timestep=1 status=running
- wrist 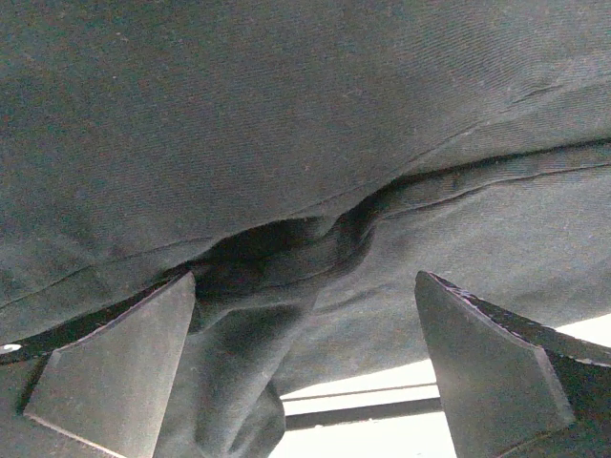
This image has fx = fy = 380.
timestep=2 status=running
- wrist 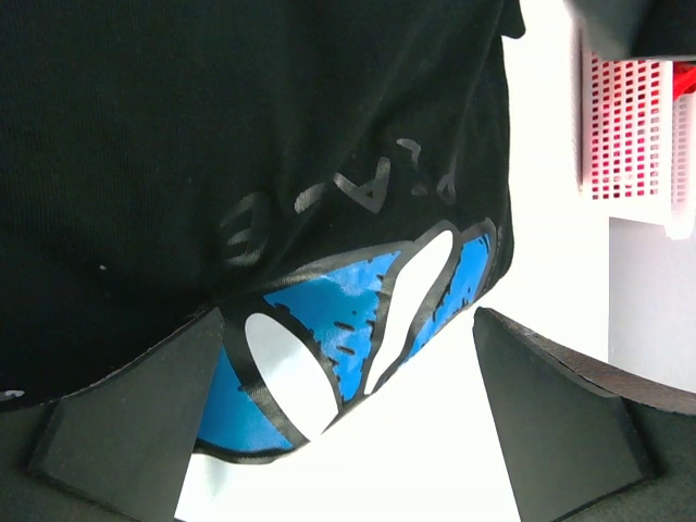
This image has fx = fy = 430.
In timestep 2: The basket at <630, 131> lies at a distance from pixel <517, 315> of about 0.297 metres.
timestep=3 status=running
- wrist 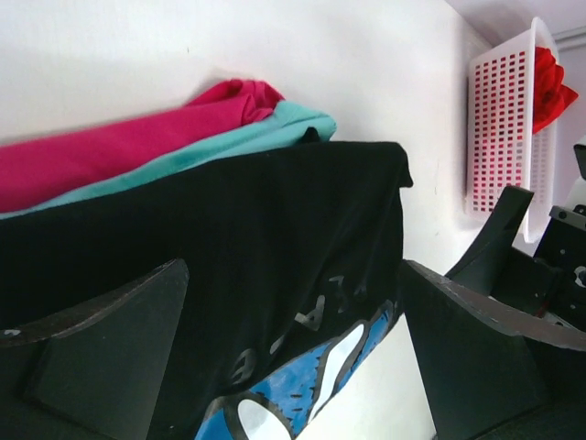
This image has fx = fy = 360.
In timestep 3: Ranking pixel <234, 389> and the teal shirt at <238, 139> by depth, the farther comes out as the teal shirt at <238, 139>.
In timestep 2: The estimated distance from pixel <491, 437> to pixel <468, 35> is 0.323 metres.
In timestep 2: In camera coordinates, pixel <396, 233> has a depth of 0.180 metres.
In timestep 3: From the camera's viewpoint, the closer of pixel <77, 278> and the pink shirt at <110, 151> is pixel <77, 278>.
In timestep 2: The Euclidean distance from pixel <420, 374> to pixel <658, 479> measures 0.247 metres.
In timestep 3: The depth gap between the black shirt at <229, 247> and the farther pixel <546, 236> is 0.107 metres.
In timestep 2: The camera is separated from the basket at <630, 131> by 0.529 metres.
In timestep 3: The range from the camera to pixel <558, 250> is 0.281 metres.
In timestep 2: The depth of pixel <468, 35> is 0.183 metres.
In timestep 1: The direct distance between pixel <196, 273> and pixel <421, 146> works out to 0.092 metres.
